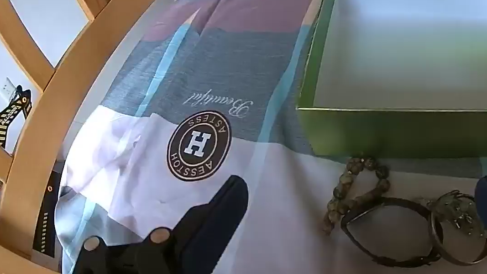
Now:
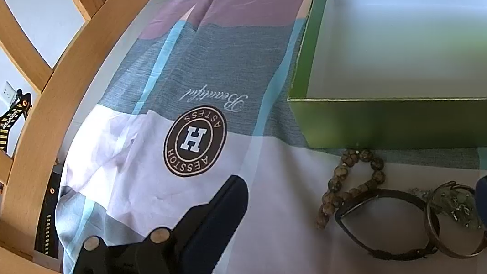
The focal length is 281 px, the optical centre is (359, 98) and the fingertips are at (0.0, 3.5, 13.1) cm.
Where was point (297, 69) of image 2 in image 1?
[306, 77]
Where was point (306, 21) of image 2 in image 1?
[313, 28]
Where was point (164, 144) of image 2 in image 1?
[168, 147]
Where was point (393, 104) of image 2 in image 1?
[399, 116]
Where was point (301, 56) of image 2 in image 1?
[309, 64]
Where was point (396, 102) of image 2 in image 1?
[403, 114]
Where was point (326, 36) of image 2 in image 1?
[332, 44]
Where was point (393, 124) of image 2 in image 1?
[397, 133]
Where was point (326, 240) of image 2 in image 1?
[331, 246]
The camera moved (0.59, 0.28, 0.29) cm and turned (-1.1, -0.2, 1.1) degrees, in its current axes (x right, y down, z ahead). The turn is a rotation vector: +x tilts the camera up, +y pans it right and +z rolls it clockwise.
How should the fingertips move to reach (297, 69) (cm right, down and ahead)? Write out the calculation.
Same point in image 1: (306, 77)
Lens distortion: small
Without the rotation = (306, 77) rotated by (1.1, 0.2, -1.1) degrees = (306, 73)
Shift in x = 306 - 297 = 9 px, too small to triangulate
Depth by eye: about 20.1 cm
Right of the camera = (x - centre x) * depth / focal length = (297 - 359) * 20.1 / 281 = -4.4 cm
Down from the camera = (y - centre y) * depth / focal length = (69 - 98) * 20.1 / 281 = -2.1 cm
From the fingertips = (right, down, depth) - fingertips = (-4.4, -2.1, 20.1) - (0.0, 3.5, 13.1) = (-4.4, -5.6, 7.0) cm
Between the fingers? no
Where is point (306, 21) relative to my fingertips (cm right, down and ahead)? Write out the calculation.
Same point in image 1: (313, 28)
Lens distortion: small
Without the rotation = (313, 28) rotated by (1.1, 0.2, -1.1) degrees = (312, 23)
Shift in x = 312 - 306 = 6 px, too small to triangulate
Depth by eye: about 22.9 cm
Right of the camera: about -4.5 cm
Down from the camera: about -6.5 cm
From the fingertips = (right, down, depth) - fingertips = (-4.5, -6.5, 22.9) - (0.0, 3.5, 13.1) = (-4.5, -10.0, 9.8) cm
Between the fingers? no
